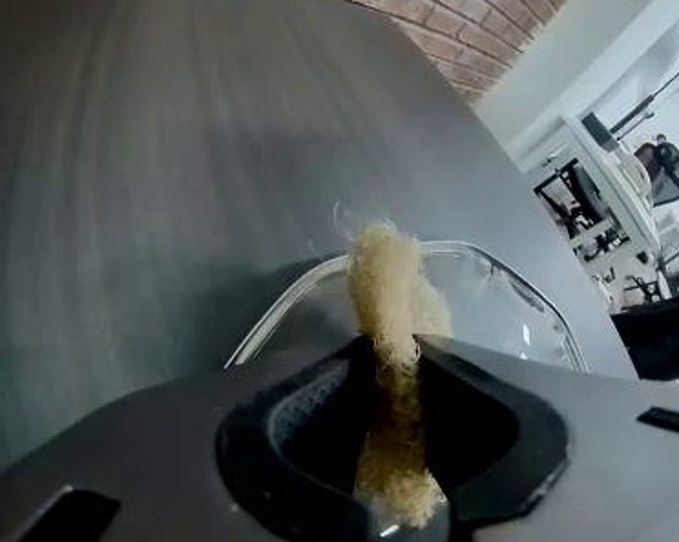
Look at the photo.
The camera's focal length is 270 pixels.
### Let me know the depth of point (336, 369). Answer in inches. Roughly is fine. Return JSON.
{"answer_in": 3}

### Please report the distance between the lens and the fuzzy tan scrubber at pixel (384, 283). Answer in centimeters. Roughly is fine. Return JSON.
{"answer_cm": 9}

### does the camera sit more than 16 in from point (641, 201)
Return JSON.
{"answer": true}

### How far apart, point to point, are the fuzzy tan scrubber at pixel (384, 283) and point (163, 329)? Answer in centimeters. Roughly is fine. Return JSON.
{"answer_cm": 10}

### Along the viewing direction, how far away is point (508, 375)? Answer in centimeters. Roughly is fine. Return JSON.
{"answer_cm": 7}

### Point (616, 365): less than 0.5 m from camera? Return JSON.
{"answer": true}

